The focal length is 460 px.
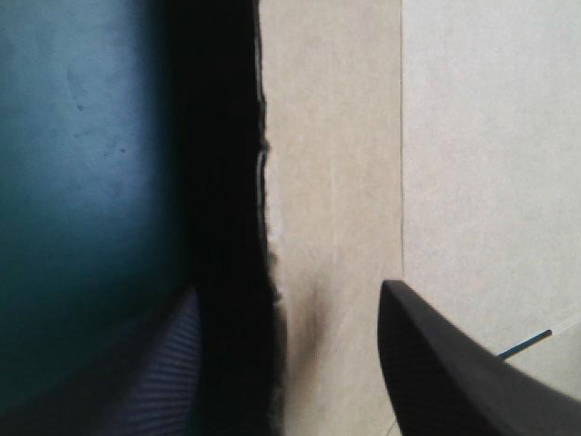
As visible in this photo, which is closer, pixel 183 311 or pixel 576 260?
pixel 183 311

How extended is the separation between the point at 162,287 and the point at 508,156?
17.3 centimetres

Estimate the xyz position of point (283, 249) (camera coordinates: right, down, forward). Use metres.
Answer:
(-0.002, 0.008, 0.113)

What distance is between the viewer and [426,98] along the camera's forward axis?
186 mm

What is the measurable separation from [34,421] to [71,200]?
0.236 ft

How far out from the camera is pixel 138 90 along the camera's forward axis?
0.13 m

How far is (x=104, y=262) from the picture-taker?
130mm

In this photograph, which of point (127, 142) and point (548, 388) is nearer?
point (548, 388)

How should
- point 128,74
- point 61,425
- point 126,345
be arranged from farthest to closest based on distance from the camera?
point 128,74 > point 126,345 > point 61,425

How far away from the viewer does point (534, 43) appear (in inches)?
8.58

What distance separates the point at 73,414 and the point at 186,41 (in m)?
0.10

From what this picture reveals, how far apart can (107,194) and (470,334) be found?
0.596 ft

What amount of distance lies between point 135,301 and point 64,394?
0.07 metres

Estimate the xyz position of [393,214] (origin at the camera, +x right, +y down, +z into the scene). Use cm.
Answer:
(4.0, -0.1, 18.0)

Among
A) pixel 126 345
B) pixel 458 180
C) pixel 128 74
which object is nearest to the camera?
pixel 126 345

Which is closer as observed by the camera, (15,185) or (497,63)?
(15,185)

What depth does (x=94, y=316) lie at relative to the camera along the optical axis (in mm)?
131

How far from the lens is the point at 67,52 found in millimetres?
116

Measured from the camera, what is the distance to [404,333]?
0.325ft

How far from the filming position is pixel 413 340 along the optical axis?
9.4 cm

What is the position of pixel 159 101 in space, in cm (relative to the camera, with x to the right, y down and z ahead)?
(-3.8, -3.4, 13.0)

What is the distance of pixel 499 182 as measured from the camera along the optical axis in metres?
0.22

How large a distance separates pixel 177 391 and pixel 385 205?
0.337 feet
